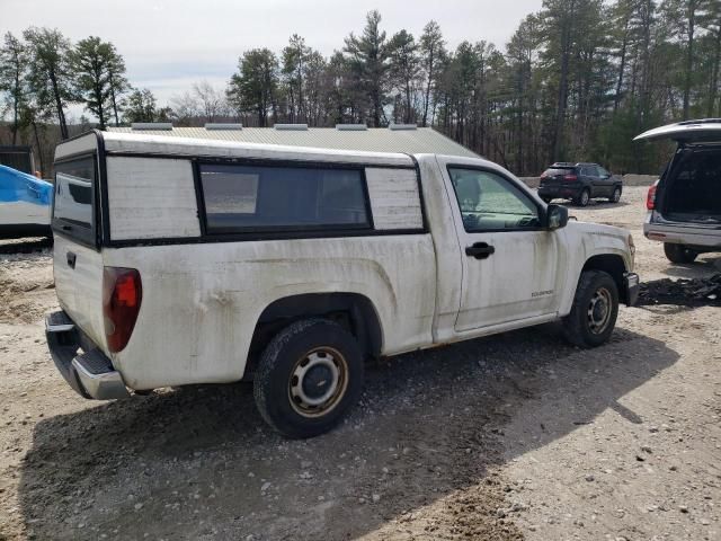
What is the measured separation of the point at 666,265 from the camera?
953 cm

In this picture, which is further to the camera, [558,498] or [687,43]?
[687,43]

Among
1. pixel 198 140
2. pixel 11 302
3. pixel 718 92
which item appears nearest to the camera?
pixel 198 140

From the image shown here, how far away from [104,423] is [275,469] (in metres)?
1.50

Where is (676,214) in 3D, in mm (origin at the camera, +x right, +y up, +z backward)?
(5389, 951, -8930)

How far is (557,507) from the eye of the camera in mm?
2830

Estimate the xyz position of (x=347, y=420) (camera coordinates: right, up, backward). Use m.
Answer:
(-0.09, -1.09, -3.79)

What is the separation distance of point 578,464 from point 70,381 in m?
3.14

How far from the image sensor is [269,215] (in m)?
3.28

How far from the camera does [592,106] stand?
50.6 m

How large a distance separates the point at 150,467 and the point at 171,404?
0.88 metres

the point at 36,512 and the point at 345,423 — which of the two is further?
the point at 345,423

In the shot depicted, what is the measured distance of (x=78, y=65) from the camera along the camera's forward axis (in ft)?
140

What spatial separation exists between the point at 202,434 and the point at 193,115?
53.2m

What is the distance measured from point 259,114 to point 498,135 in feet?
87.4

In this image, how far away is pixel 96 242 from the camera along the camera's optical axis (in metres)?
2.82

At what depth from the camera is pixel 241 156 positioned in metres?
3.15

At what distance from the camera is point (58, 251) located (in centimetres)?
373

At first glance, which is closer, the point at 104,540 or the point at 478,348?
the point at 104,540

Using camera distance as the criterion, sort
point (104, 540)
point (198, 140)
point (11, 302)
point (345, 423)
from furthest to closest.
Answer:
1. point (11, 302)
2. point (345, 423)
3. point (198, 140)
4. point (104, 540)

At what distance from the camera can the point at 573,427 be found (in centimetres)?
368

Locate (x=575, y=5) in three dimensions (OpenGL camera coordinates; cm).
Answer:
(1762, 2179, -4300)

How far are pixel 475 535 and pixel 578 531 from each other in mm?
520
